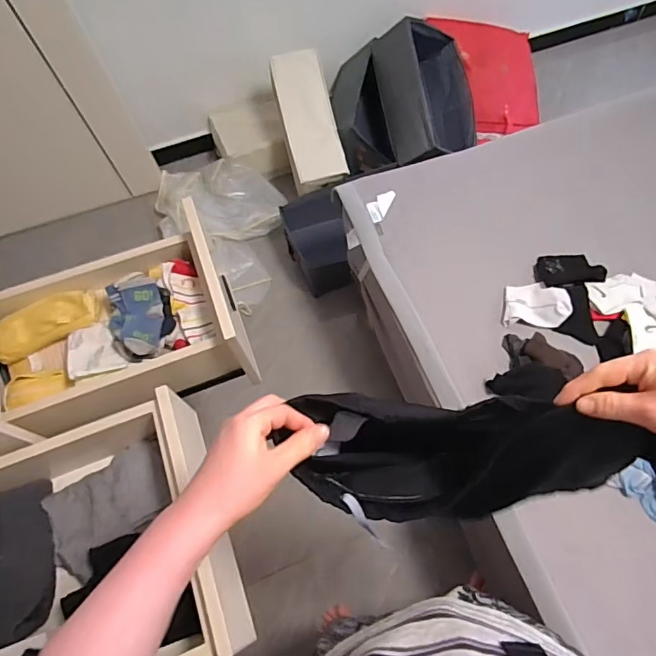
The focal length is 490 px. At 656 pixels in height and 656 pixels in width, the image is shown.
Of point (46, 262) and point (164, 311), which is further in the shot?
point (46, 262)

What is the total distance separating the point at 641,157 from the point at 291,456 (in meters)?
1.44

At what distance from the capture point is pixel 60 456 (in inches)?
35.44

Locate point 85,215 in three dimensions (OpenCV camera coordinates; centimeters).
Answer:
(-94.7, -44.3, 198.3)

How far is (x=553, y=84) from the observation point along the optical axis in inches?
76.92

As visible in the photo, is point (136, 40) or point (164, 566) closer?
point (164, 566)

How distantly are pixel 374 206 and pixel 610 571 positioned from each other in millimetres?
925

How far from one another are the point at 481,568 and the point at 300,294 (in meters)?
1.04

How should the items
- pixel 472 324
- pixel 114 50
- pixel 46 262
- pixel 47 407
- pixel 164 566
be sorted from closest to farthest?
pixel 164 566, pixel 47 407, pixel 472 324, pixel 114 50, pixel 46 262

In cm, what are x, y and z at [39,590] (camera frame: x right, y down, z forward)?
(-47.2, 43.1, 84.0)

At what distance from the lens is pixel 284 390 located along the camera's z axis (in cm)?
152.5

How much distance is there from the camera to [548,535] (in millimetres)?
891

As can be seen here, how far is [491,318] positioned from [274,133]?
1.26m

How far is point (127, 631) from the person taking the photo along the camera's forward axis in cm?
34.1

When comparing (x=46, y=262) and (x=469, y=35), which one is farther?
(x=46, y=262)

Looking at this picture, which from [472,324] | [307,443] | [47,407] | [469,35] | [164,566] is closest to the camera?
[164,566]

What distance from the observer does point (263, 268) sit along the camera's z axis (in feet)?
5.84

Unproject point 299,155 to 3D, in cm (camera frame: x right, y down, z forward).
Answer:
(-9.2, -57.7, 163.8)

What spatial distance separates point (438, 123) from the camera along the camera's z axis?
1.81 meters

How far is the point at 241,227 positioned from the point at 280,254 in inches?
6.57

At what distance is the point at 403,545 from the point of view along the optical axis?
128.0 centimetres

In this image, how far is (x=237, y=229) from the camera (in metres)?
1.78

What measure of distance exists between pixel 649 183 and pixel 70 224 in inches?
79.15
